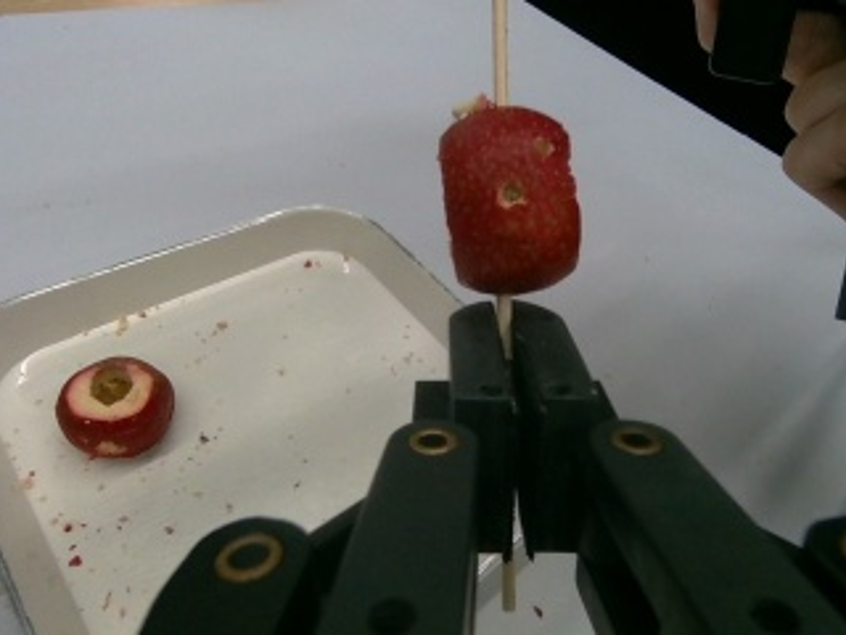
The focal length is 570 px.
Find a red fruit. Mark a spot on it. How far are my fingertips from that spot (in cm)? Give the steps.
Where the fingertips would meet: at (494, 350), depth ~ 11.2 cm
Red fruit: at (117, 403), depth ~ 15.7 cm
Ahead = object depth - fingertip depth = 15.7 - 11.2 = 4.5 cm
Right of the fingertips ~ -9.9 cm
Down from the fingertips ~ 1.7 cm
Distance = sqrt(ahead**2 + right**2 + down**2) = sqrt(4.5**2 + (-9.9)**2 + 1.7**2) = 11.0 cm
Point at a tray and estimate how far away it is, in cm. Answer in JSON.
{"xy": [286, 310], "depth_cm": 21.5}
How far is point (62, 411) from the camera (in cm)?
15.4
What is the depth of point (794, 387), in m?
0.25
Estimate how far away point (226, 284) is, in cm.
21.7
